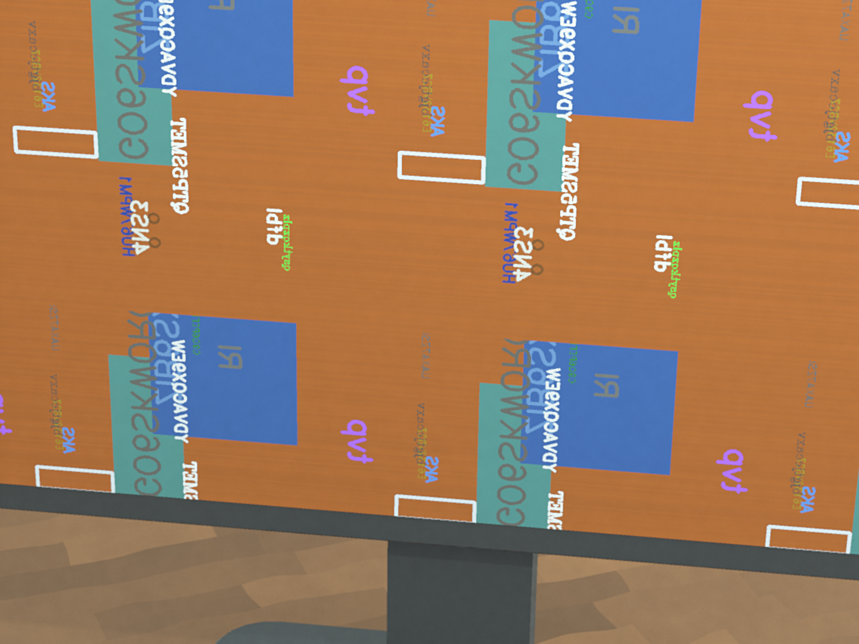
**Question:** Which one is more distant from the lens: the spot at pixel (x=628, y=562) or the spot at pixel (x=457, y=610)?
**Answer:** The spot at pixel (x=628, y=562).

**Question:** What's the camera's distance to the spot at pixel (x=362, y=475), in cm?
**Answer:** Around 88.4 cm.

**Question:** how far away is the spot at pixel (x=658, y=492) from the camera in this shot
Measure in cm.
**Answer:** Around 87.1 cm.

